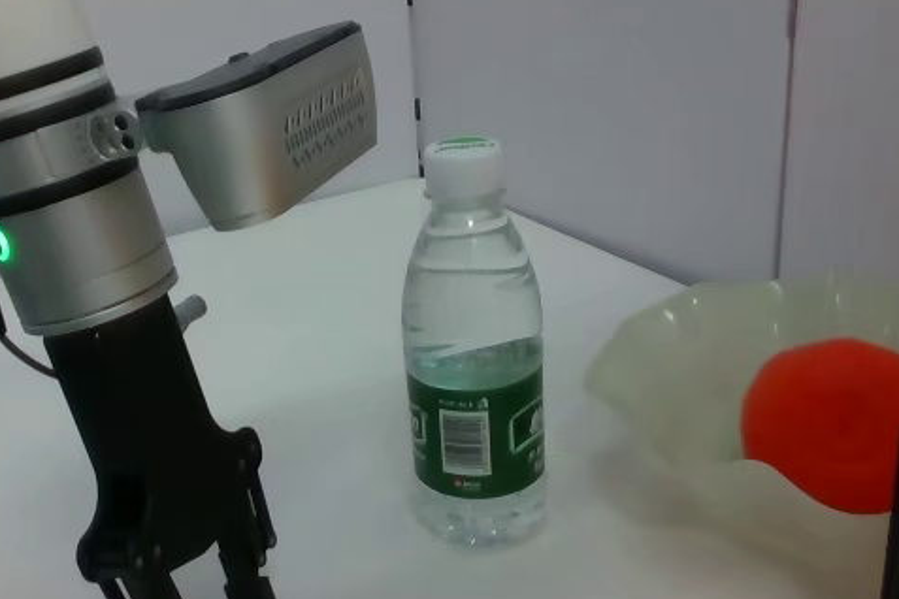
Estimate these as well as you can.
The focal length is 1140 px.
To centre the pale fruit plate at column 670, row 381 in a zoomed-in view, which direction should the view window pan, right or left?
right
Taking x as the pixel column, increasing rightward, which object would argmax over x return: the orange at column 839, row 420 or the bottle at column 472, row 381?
the orange
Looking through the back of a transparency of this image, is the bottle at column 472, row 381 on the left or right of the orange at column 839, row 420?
right
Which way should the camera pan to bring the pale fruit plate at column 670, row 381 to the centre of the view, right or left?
right
